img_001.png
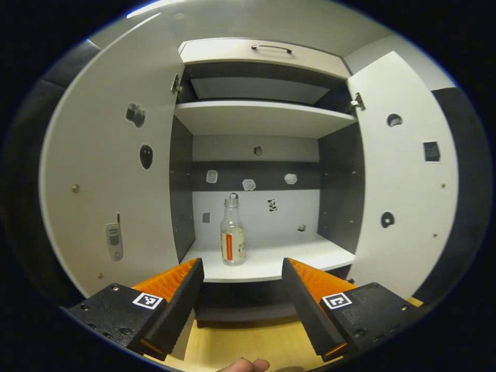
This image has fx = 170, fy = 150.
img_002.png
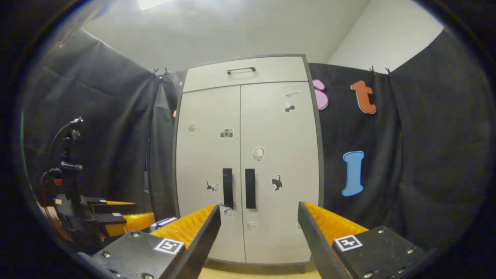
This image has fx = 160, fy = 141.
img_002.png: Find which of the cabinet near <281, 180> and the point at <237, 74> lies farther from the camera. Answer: That's the point at <237, 74>.
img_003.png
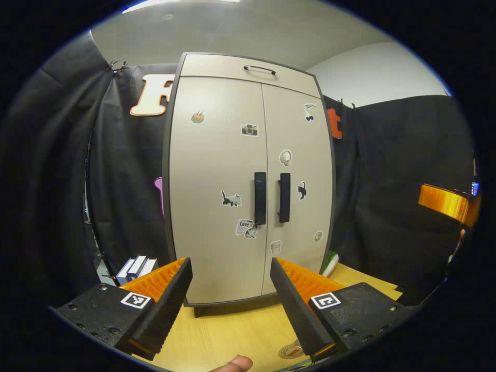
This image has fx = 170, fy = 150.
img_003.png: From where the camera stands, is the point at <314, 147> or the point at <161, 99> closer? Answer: The point at <314, 147>.
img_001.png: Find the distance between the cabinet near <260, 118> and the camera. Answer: The cabinet near <260, 118> sits about 40.9cm away.
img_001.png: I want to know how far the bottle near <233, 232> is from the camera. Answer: It's roughly 37.5cm from the lens.
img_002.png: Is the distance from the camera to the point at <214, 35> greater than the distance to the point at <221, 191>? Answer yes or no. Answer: yes
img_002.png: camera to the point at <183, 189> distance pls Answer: I'd estimate 52.7cm.
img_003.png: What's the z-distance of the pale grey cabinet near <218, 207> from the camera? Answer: 38.8cm, roughly.
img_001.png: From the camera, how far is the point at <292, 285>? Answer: Somewhere near 10.7cm.
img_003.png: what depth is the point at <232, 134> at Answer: 39.6cm, roughly.
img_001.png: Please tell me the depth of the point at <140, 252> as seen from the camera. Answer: 17.4cm from the camera.
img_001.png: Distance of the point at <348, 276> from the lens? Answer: About 33.3cm from the camera.
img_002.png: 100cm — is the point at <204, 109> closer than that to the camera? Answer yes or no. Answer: yes
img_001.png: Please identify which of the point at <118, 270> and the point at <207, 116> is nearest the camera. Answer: That would be the point at <118, 270>.
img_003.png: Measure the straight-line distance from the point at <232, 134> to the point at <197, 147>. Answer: My estimate is 9.5cm.
